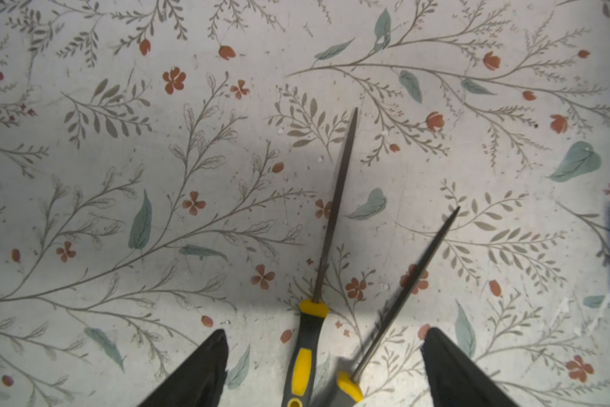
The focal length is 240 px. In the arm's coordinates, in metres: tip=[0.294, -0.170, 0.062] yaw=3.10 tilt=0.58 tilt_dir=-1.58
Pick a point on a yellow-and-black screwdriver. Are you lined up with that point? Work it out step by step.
Yellow-and-black screwdriver: pixel (314, 311)
Going straight down, the gripper lands at: (325, 311)
Offset right in the picture ≈ -0.006 m
Offset up in the picture ≈ 0.000 m
Picture right, in the arm's axes = (cos(yaw), sin(yaw)) = (cos(3.10), sin(3.10)) = (-0.999, 0.042)
Picture up, in the arm's axes = (-sin(yaw), cos(yaw)) = (-0.042, -0.999)
Move = offset right * picture right + offset up * picture up = -0.006 * (-0.999, 0.042) + 0.000 * (-0.042, -0.999) = (0.006, 0.000) m
Target = tip + move = (0.294, -0.170) + (0.006, 0.000) = (0.300, -0.170) m
Distance to move = sqrt(0.006^2 + 0.000^2) = 0.006 m
Lined up (within 0.02 m)? 0.006 < 0.02, so yes
